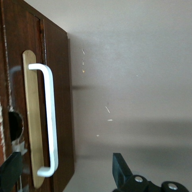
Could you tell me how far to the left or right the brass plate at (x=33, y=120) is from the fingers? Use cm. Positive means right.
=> -5
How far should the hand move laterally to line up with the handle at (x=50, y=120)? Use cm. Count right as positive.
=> -3
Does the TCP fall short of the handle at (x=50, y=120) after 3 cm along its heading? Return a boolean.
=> True
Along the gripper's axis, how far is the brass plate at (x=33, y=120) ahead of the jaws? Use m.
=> 0.06
